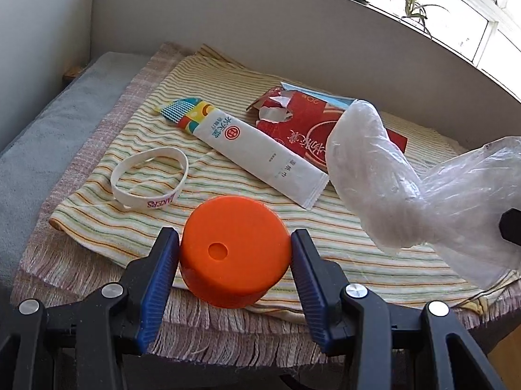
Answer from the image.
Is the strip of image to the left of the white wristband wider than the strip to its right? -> no
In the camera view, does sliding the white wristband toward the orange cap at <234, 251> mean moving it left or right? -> right
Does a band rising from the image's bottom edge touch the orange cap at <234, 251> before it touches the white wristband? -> yes
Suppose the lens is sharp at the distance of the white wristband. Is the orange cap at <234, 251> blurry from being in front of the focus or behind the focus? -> in front of the focus
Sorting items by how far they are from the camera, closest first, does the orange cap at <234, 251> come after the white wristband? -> no
